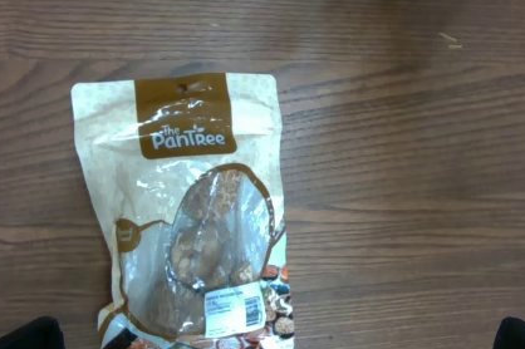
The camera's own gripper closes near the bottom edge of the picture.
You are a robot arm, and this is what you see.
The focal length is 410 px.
- What left-right shift would put the TCP in line with the printed white label?
- left by 0.03 m
- Give the straight-line distance between the bag @ x=178, y=134 and the tool tip.
- 0.23 m
- Looking down the gripper's axis, how far ahead of the tips is the printed white label?
- 0.17 m
